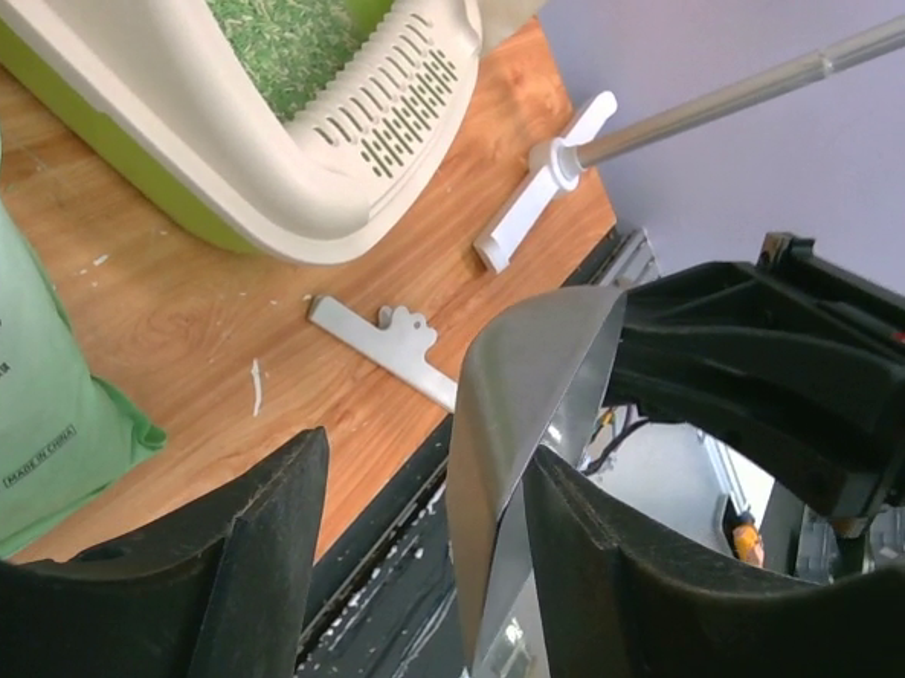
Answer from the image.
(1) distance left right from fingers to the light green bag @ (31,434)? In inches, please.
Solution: Left by 5.6 in
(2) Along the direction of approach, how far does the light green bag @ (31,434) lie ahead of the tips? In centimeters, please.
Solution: 3.4 cm
